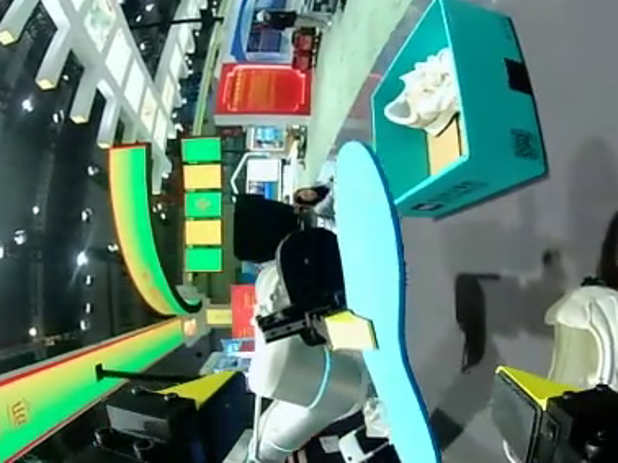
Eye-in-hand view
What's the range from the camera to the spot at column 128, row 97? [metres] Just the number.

7.02

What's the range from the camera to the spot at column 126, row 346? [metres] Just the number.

6.82

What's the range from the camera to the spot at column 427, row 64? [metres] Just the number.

0.55

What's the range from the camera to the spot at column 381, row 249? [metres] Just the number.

0.20

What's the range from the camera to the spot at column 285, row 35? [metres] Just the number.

7.27

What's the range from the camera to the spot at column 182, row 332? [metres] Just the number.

8.17

